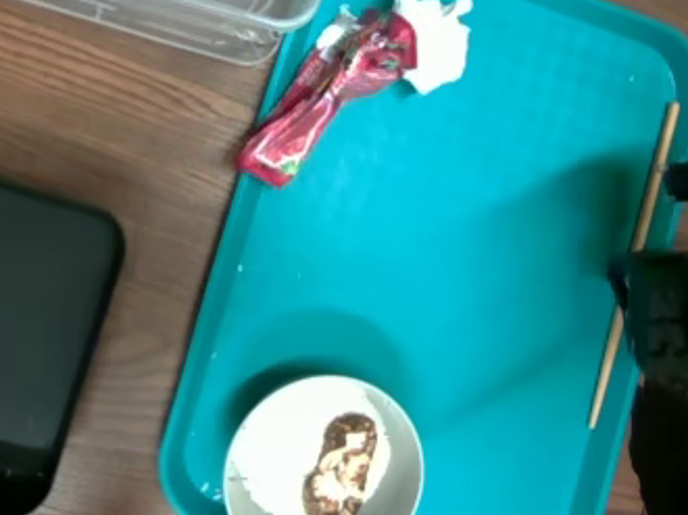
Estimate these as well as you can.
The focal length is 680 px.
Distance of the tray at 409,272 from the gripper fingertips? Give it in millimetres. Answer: 375
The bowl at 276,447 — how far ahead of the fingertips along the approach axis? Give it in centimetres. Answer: 23.3
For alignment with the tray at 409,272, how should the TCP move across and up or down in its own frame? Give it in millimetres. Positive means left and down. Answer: (-66, +200)
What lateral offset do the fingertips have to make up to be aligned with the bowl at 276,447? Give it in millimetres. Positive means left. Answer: +22
